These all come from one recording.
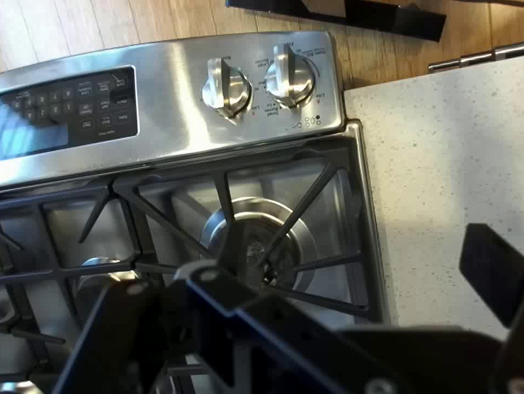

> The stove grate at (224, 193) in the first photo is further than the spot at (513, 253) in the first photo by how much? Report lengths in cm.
30.5 cm
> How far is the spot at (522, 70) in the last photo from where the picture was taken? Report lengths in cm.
37.5 cm
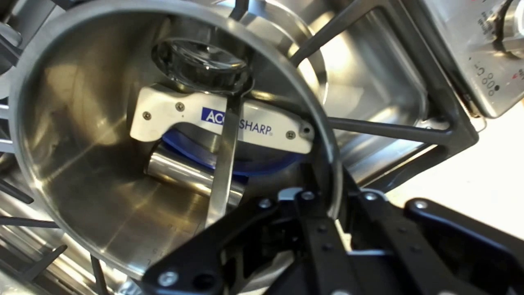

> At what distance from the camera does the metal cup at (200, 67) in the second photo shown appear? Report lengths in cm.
17.2 cm
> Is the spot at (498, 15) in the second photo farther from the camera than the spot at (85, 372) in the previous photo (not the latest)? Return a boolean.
True
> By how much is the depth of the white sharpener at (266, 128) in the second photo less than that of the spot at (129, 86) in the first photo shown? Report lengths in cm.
29.4 cm
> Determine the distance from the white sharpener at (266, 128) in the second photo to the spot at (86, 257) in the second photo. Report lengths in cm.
34.1 cm
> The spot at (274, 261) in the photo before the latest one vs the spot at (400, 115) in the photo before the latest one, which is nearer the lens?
The spot at (400, 115) in the photo before the latest one
